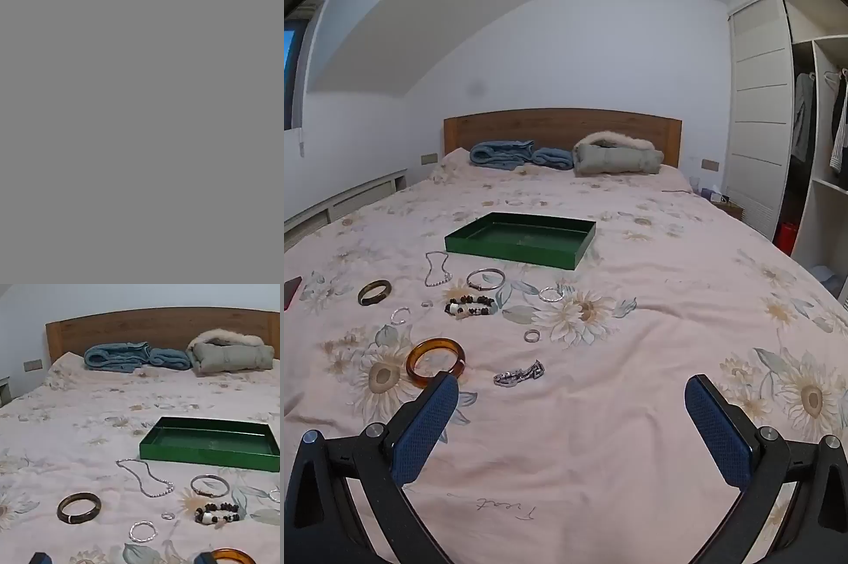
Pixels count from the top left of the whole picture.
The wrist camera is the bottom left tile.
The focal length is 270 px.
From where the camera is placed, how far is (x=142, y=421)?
841 mm

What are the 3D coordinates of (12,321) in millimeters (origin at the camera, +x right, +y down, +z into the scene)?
(-1064, -950, 2064)

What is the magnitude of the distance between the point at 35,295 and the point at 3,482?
1993mm

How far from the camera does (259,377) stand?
59.34 inches

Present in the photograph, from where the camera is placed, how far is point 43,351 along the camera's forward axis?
214.3 centimetres

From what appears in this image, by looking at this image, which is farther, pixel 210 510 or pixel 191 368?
pixel 191 368

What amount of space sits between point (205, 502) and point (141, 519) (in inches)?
4.24

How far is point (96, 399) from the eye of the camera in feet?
4.08

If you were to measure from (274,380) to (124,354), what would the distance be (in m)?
0.95

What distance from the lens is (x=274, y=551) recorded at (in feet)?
0.97

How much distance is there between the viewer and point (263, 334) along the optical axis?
6.284ft

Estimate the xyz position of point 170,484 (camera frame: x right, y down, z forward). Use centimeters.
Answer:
(5.6, 10.7, 47.4)

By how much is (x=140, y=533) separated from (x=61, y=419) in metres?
0.70

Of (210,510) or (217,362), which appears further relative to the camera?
(217,362)

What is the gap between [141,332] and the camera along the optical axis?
2000 mm

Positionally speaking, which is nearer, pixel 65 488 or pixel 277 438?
pixel 65 488

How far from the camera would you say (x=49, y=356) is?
7.063 feet
